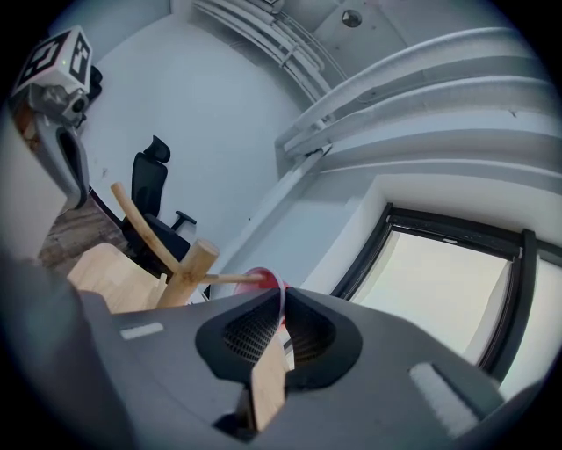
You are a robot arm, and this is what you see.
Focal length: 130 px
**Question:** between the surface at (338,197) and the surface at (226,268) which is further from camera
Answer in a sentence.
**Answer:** The surface at (226,268) is the farther one.

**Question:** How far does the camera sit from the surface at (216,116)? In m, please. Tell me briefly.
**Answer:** Roughly 1.197 m.

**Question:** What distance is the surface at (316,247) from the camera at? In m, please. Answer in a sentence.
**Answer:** The surface at (316,247) sits about 0.702 m away.

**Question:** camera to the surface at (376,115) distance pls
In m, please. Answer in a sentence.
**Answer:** It's 0.540 m away.

